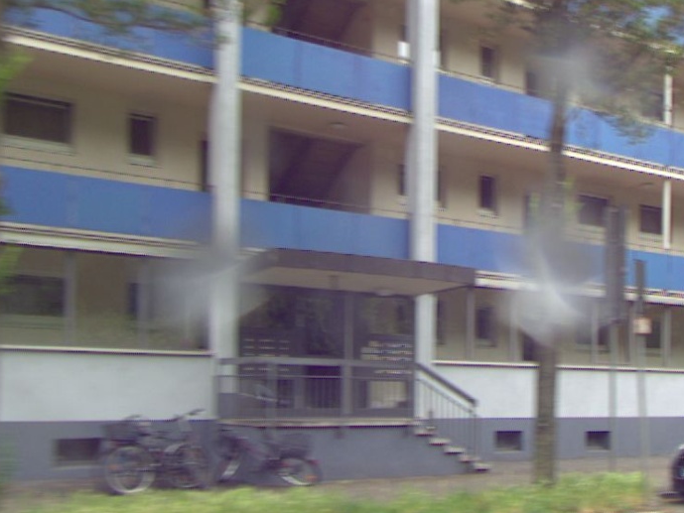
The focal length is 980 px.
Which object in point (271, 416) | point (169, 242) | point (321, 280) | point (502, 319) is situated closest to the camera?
point (271, 416)

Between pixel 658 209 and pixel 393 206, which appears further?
pixel 658 209

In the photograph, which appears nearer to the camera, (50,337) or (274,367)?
(50,337)

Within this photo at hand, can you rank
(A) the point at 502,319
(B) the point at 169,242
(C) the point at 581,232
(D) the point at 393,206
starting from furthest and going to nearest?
(C) the point at 581,232
(A) the point at 502,319
(D) the point at 393,206
(B) the point at 169,242

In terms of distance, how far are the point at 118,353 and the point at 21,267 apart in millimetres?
2173

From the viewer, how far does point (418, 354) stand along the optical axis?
1722 centimetres

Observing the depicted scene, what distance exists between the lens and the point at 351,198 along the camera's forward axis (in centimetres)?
1920

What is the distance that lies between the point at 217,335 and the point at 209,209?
6.20ft

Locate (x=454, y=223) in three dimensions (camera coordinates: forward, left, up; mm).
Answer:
(18201, -2099, 565)

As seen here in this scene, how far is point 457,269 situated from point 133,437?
593 centimetres

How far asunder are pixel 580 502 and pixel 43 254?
8.96 meters

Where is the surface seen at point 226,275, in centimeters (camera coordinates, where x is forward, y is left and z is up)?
(1534, 177, -30)

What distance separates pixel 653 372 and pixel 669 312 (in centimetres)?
288

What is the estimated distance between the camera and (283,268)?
15.0m

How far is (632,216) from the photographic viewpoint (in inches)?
899

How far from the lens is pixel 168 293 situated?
1648 centimetres

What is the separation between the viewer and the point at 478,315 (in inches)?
798

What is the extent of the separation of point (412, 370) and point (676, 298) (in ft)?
24.9

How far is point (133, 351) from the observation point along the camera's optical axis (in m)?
14.7

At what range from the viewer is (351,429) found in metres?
14.8

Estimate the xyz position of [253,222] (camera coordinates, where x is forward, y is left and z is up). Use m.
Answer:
(15.98, 1.40, 0.50)

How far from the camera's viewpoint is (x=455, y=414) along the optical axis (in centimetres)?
1782
